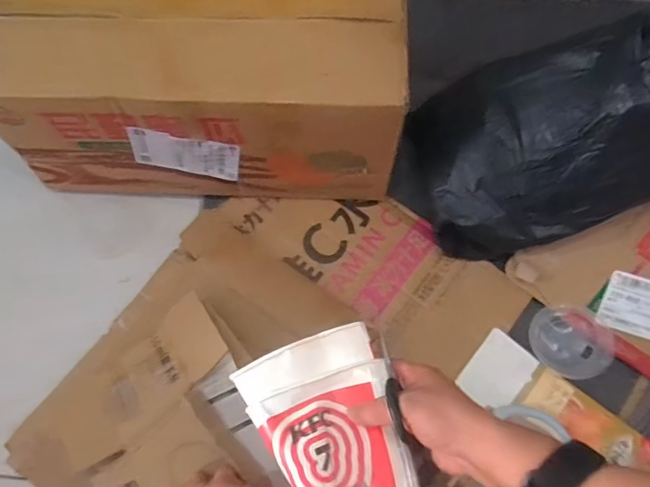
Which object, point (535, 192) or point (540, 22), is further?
point (540, 22)

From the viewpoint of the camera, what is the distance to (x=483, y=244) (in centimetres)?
60.4

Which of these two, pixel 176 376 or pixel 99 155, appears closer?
pixel 176 376

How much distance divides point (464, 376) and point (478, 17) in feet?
2.009

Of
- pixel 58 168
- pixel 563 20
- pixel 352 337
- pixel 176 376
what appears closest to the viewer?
pixel 352 337

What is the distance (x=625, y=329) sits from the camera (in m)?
0.594

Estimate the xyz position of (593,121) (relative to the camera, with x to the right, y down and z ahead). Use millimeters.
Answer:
(274, -122, 512)

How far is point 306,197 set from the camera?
2.150ft

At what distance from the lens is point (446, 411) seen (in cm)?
33.1

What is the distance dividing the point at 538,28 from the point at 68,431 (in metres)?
0.914

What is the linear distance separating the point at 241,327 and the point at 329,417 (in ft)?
0.716

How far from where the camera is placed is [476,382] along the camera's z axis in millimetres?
576

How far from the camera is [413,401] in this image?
1.133 feet

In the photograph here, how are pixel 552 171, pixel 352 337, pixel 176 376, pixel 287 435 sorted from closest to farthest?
1. pixel 287 435
2. pixel 352 337
3. pixel 176 376
4. pixel 552 171

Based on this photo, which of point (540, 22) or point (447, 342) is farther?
point (540, 22)

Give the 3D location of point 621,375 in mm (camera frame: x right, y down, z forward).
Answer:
(373, 169, 601)

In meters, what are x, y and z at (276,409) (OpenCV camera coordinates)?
(-0.039, 0.133, 0.360)

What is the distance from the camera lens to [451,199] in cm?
59.2

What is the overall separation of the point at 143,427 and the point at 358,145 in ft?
1.297

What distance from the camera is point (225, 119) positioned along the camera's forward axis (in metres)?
0.513

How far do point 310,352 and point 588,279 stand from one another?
408 mm

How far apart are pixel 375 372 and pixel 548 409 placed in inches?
11.95

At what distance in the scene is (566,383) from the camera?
584 mm
